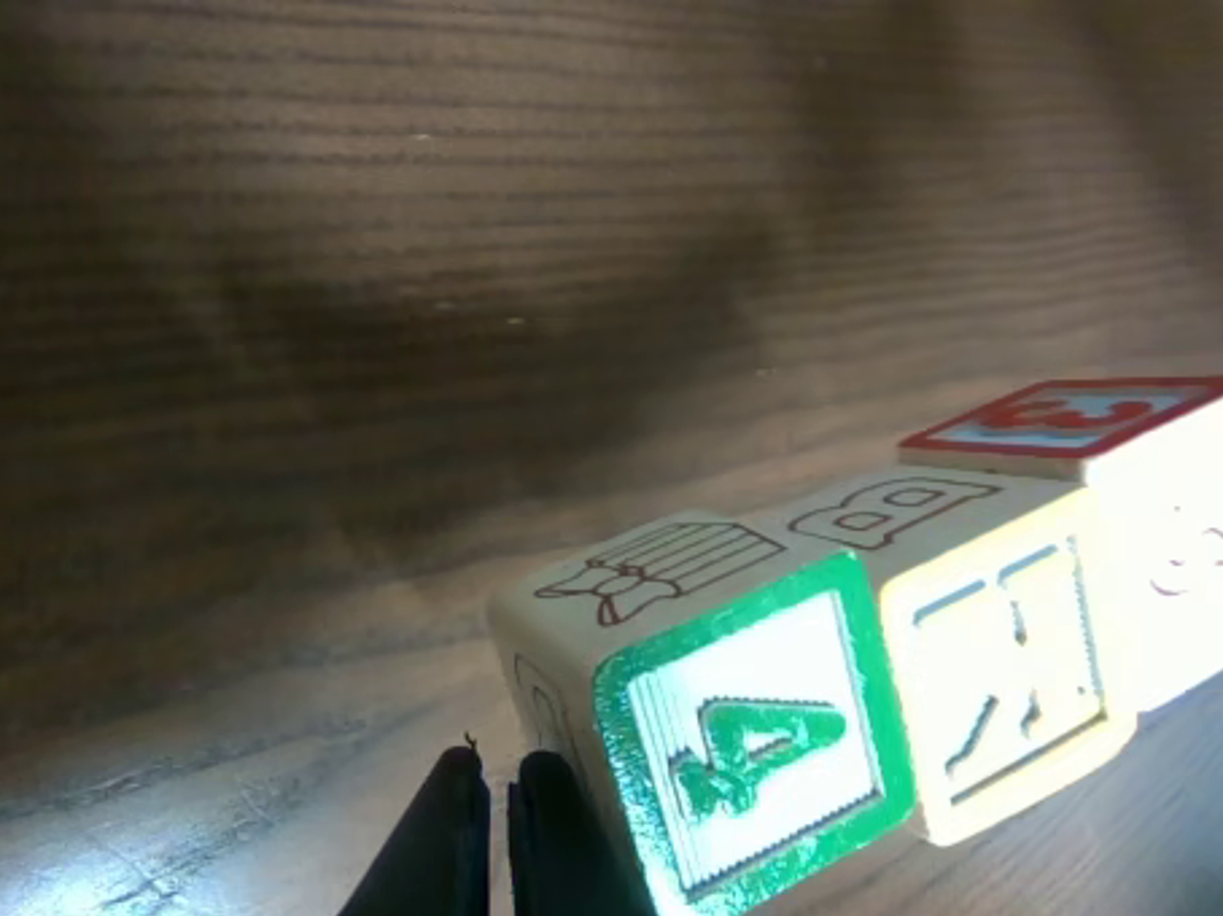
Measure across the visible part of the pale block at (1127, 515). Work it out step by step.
Physical size ≈ 4.3 cm
Endpoints: (1069, 380), (1198, 682)
Size in pixels = √((1198 − 1069)² + (682 − 380)²) = 328 px
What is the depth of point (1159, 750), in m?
0.279
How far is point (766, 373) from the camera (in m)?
0.176
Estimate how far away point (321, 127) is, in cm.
12.5
